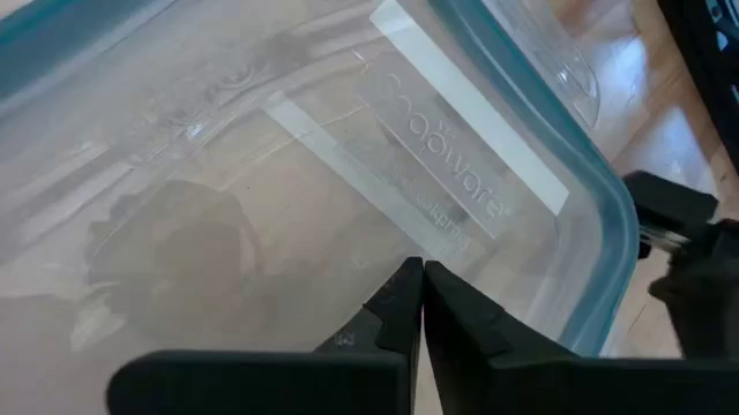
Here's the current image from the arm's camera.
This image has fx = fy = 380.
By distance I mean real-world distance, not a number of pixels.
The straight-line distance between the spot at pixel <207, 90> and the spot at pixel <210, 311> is 6.6 cm.
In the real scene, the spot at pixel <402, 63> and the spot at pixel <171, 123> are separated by 8.4 cm, point to point.
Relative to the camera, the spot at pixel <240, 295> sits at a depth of 11.4 cm.
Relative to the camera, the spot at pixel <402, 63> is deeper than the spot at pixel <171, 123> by 3.5 cm.
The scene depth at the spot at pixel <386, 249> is 13.6 cm.
